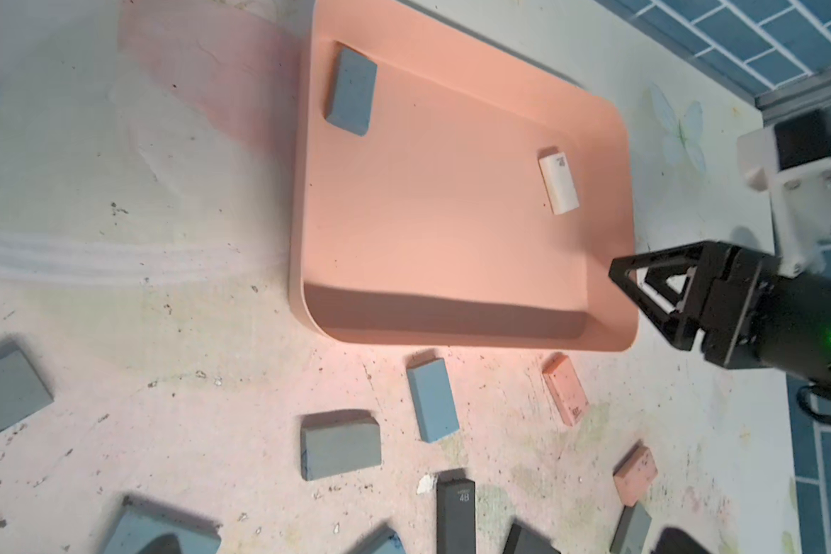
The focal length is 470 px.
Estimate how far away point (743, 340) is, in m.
0.260
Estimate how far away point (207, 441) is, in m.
0.233
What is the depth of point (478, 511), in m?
0.318
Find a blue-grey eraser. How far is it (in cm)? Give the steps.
Pixel: (351, 91)
Edge pixels: (346, 130), (358, 53)
Span in the image = √((358 - 346)² + (130 - 53)²) = 78 px
True span ≈ 5.0 cm
Distance = focal length × true span / span in the image = 470 × 5.0 / 78 = 30.1 cm
